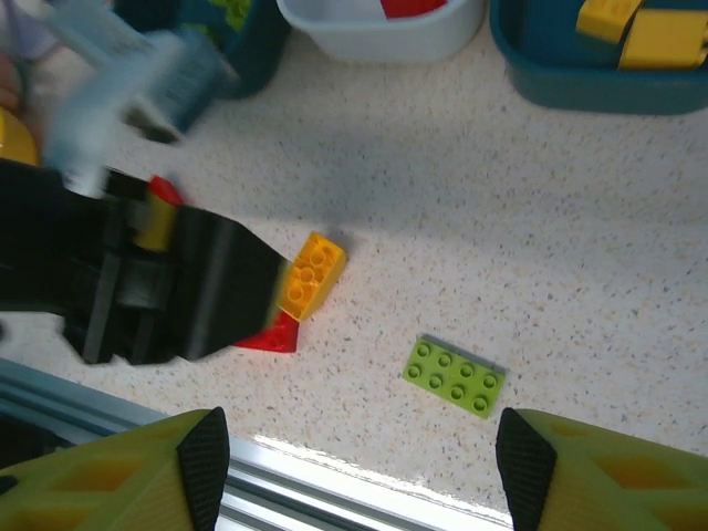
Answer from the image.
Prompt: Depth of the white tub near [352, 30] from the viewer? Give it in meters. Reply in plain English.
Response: Along the camera's viewing axis, the white tub near [352, 30] is 0.305 meters out.

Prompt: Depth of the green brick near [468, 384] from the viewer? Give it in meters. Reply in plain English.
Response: Along the camera's viewing axis, the green brick near [468, 384] is 0.290 meters out.

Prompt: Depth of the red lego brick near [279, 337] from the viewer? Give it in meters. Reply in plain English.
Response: Along the camera's viewing axis, the red lego brick near [279, 337] is 0.333 meters out.

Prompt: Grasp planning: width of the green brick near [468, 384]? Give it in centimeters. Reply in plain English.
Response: A grasp on the green brick near [468, 384] requires a jaw opening of about 3.2 centimeters.

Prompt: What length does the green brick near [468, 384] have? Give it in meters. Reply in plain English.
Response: Tip to tip, the green brick near [468, 384] measures about 0.062 meters.

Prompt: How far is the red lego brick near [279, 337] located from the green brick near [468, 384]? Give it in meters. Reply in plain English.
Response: The actual distance between the red lego brick near [279, 337] and the green brick near [468, 384] is close to 0.143 meters.

